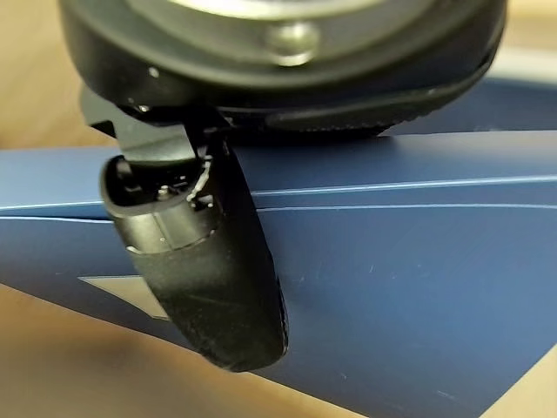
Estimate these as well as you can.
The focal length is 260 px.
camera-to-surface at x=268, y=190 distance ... 3 inches.
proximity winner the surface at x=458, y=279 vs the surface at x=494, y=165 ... The surface at x=494, y=165.
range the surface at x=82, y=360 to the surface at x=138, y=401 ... 2 inches.
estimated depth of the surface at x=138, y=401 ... 7 inches.
